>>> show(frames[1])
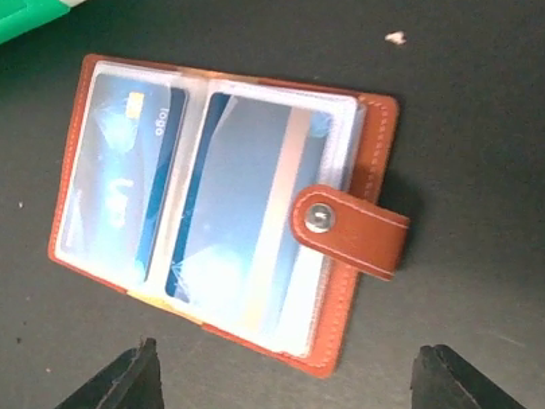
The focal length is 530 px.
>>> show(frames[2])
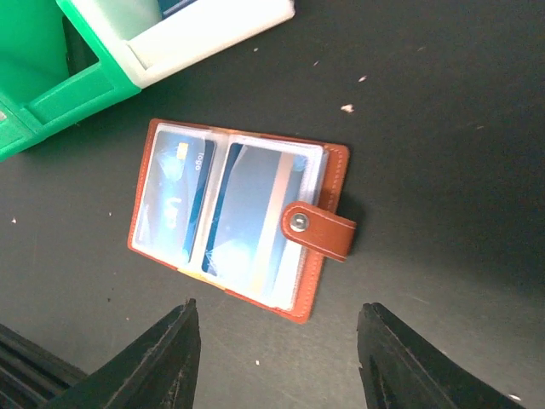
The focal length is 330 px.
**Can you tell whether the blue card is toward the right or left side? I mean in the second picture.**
left

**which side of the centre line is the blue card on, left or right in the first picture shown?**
left

